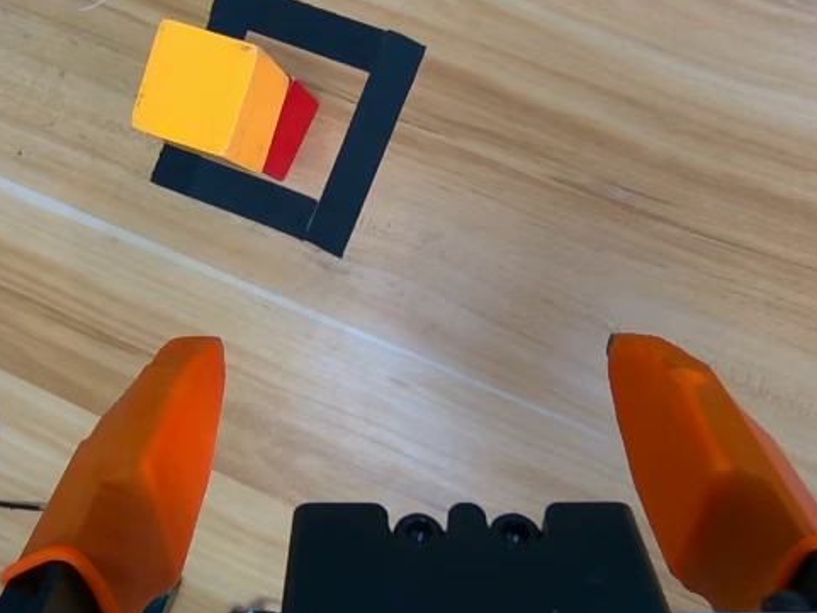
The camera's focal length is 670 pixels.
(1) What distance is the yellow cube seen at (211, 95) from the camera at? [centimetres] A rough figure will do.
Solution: 23
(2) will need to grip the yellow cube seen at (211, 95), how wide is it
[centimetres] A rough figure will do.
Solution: 5
